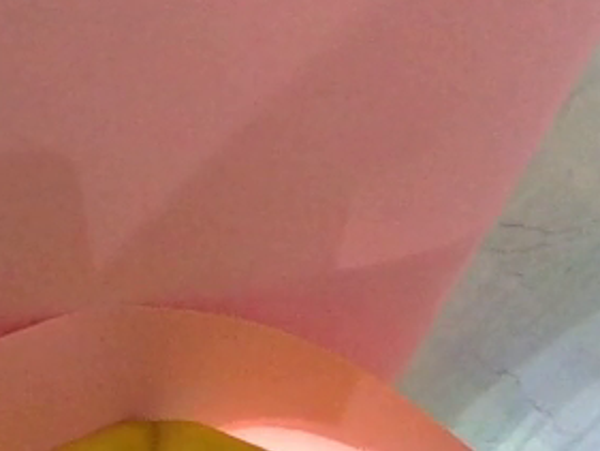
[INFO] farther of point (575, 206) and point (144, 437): Point (575, 206).
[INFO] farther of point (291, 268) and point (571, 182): Point (571, 182).
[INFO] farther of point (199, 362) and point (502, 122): Point (502, 122).
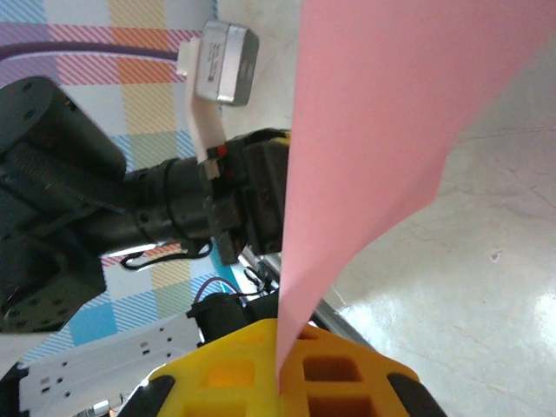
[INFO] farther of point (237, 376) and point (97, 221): Point (97, 221).
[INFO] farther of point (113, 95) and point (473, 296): Point (113, 95).
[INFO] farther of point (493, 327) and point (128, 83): Point (128, 83).
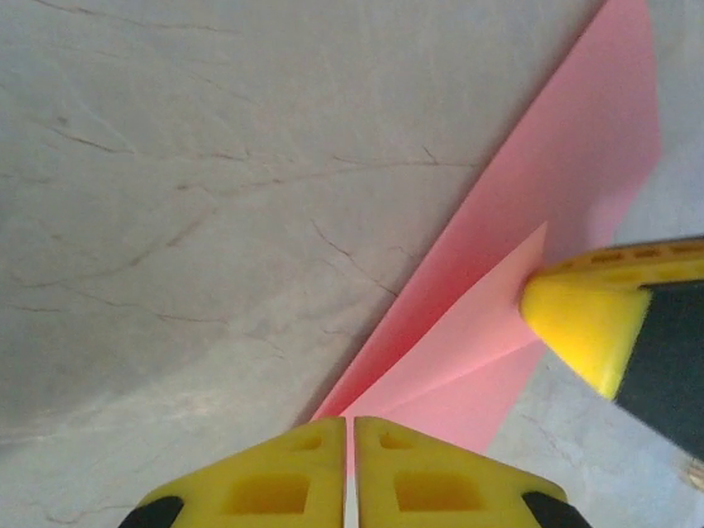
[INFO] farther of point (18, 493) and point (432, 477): Point (18, 493).
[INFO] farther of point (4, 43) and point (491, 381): Point (491, 381).
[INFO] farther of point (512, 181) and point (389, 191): Point (512, 181).
